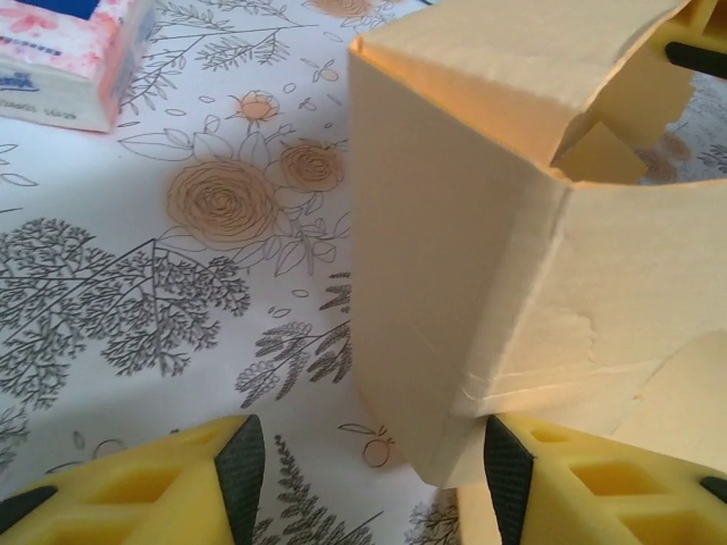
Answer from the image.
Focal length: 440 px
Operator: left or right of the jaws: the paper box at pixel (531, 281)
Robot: Right
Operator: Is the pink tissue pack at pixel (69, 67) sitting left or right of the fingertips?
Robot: Left
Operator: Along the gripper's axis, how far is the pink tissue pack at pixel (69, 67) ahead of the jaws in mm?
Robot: 84 mm
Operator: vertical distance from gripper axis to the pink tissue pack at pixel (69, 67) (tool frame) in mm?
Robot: Up: 70 mm
